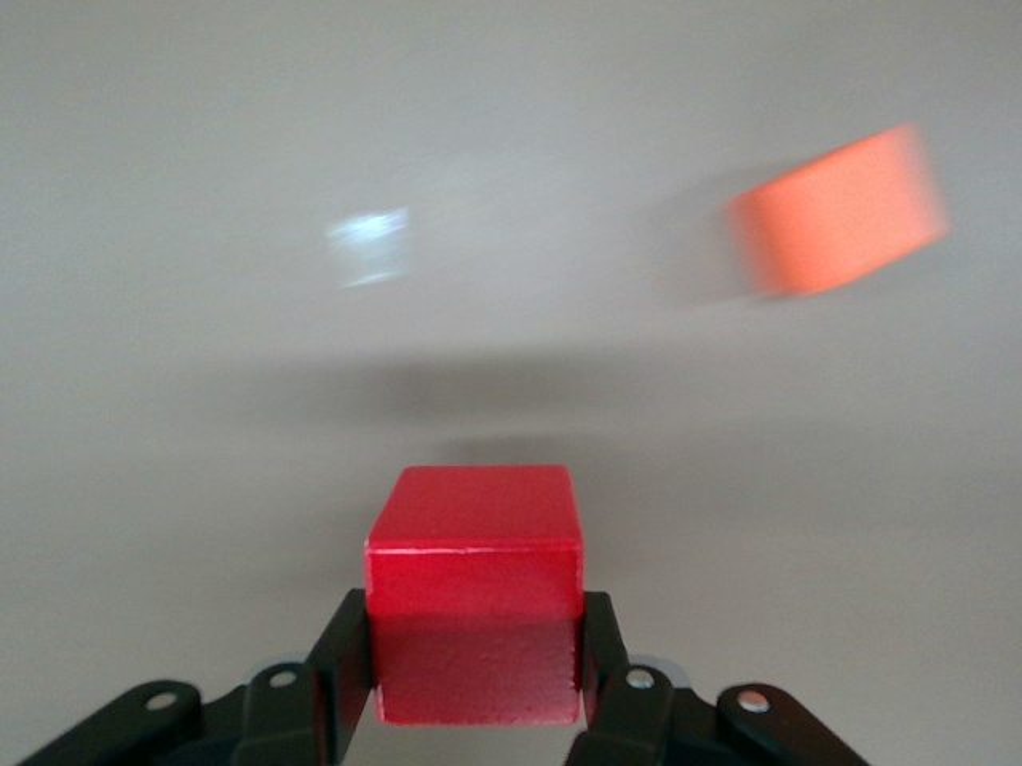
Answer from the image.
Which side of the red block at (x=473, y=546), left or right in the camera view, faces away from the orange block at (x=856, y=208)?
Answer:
left
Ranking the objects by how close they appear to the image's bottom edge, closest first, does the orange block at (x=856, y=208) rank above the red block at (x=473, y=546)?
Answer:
no
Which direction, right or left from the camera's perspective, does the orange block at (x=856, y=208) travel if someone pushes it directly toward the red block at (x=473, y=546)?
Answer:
left
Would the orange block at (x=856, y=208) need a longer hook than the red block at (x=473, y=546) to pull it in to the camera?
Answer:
yes
